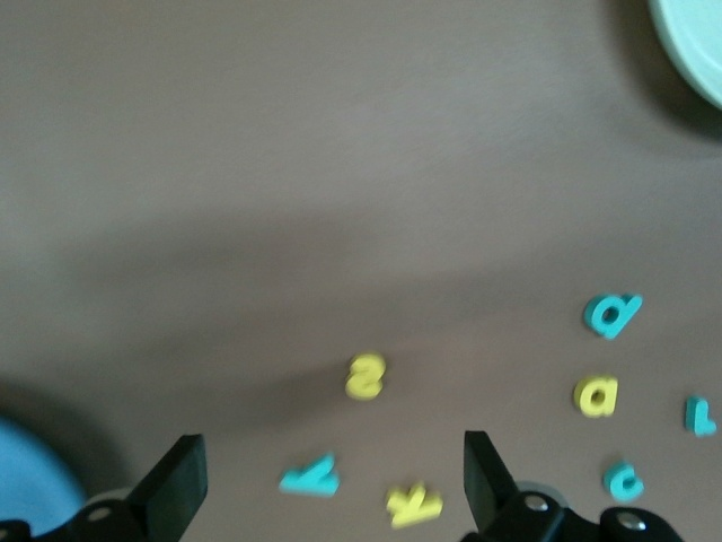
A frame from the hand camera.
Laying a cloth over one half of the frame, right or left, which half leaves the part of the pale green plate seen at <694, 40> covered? right
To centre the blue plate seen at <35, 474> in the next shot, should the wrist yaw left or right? left
